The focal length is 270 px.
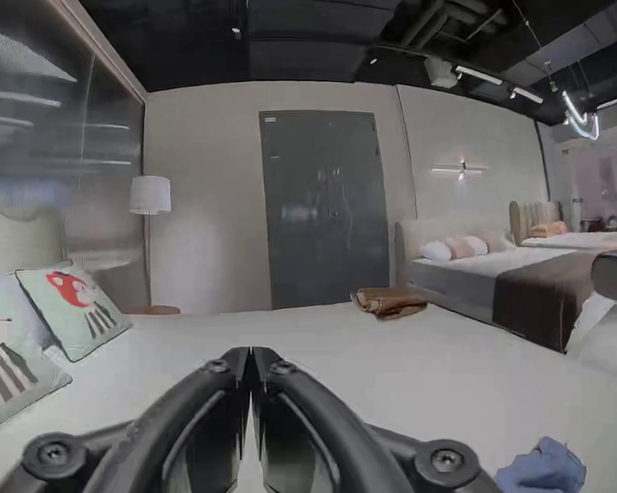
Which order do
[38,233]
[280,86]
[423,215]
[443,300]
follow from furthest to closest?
[423,215], [280,86], [443,300], [38,233]

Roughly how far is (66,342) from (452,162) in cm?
423.4

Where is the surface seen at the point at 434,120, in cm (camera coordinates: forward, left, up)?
(330.3, -184.1, 170.8)

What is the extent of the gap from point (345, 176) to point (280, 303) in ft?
5.35

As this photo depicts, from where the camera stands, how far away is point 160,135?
2560 mm

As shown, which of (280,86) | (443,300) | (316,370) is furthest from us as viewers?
(280,86)

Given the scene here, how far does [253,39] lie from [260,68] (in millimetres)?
535

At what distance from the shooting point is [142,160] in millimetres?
2528

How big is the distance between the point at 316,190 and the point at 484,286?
196.3cm

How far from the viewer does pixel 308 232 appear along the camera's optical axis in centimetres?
298.0

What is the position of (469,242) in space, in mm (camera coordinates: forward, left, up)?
(2845, -1894, 31)

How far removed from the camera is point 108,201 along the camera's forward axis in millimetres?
1790

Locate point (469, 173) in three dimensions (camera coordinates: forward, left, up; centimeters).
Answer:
(343.7, -239.2, 100.7)

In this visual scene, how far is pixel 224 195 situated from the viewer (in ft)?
9.01

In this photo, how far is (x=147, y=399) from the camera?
19.87 inches

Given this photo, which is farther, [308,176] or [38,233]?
[308,176]

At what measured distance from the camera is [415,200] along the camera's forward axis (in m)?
3.26

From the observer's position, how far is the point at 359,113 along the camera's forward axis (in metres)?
3.07

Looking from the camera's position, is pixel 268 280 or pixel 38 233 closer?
pixel 38 233

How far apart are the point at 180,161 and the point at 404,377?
288.8 cm

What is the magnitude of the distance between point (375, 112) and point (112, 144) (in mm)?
3014

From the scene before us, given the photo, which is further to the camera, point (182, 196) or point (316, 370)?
point (182, 196)

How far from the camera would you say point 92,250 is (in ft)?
4.97
